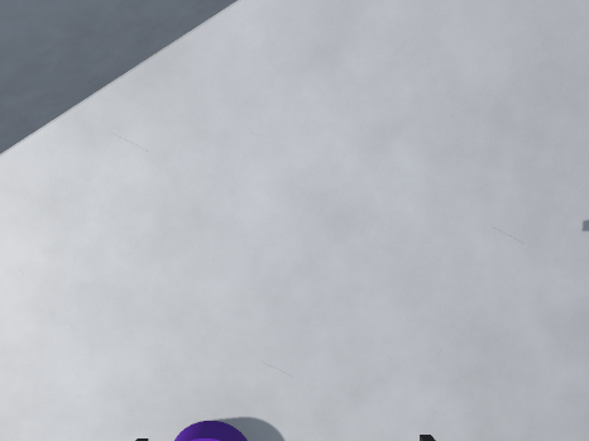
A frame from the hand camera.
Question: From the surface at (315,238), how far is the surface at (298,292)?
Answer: Around 3.7 centimeters.

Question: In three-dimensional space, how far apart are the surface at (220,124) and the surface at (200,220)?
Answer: Approximately 6.2 centimeters.

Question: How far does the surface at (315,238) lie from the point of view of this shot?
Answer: Looks like 27.0 centimeters.

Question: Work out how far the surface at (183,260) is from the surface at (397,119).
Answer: They're about 16.2 centimeters apart.

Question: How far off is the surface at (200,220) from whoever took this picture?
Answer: 26.7 centimeters.

